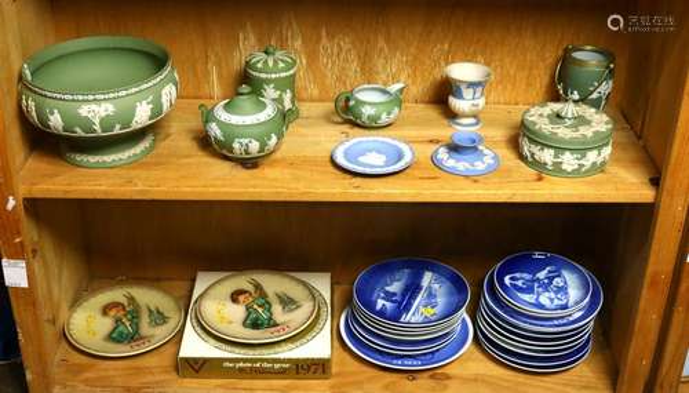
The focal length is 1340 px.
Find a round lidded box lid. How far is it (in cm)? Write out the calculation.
Location: (565, 127)
Edge pixels: (522, 122), (611, 130)
Apparent size = sqrt((611 - 522)**2 + (130 - 122)**2) = 89 px
True size ~ 12.5 cm
Distance = focal length * true size / apparent size = 1340 * 12.5 / 89 = 188.2 cm
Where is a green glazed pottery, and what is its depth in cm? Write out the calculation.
Location: (99, 97)
Edge pixels: (19, 98), (177, 94)
Apparent size = sqrt((177 - 19)**2 + (98 - 94)**2) = 158 px
True size ~ 22.3 cm
Distance = focal length * true size / apparent size = 1340 * 22.3 / 158 = 189.1 cm
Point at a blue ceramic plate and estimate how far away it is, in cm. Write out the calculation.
Location: (409, 360)
Edge pixels: (345, 342), (466, 349)
Apparent size = sqrt((466 - 345)**2 + (349 - 342)**2) = 121 px
True size ~ 18.9 cm
Distance = focal length * true size / apparent size = 1340 * 18.9 / 121 = 209.3 cm
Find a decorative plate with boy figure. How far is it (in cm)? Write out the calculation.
Location: (256, 306)
Edge pixels: (196, 309), (316, 304)
Apparent size = sqrt((316 - 196)**2 + (309 - 304)**2) = 120 px
True size ~ 19.1 cm
Distance = focal length * true size / apparent size = 1340 * 19.1 / 120 = 213.3 cm
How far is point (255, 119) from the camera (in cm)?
188.2
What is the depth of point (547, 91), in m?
2.083
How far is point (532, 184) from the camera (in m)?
1.882
